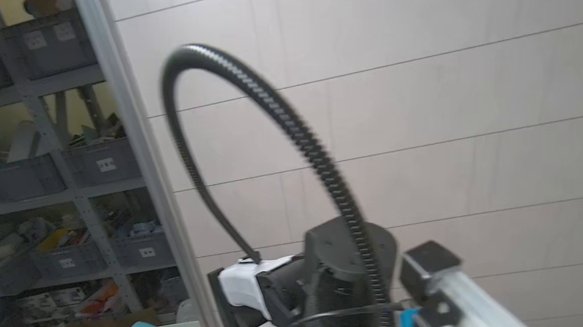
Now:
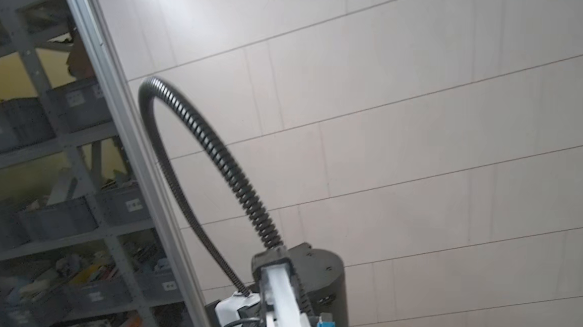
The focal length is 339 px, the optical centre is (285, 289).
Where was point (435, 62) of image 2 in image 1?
[451, 20]
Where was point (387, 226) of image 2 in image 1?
[389, 194]
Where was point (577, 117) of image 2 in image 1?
out of view
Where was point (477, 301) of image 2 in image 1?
[471, 270]
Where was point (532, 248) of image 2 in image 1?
[528, 218]
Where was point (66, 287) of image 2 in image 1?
[33, 252]
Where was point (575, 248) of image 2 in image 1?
[567, 219]
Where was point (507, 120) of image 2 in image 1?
[517, 87]
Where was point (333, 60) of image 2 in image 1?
[345, 10]
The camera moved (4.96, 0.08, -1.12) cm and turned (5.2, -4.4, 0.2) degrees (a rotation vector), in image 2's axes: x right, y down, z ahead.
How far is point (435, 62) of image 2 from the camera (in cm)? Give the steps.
In image 1: (451, 20)
Lens distortion: small, but non-square pixels can throw off triangulation
Estimated depth ≈ 50.0 cm
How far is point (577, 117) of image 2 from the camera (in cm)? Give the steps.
In image 1: out of view, so can't triangulate
Estimated depth ≈ 50.6 cm
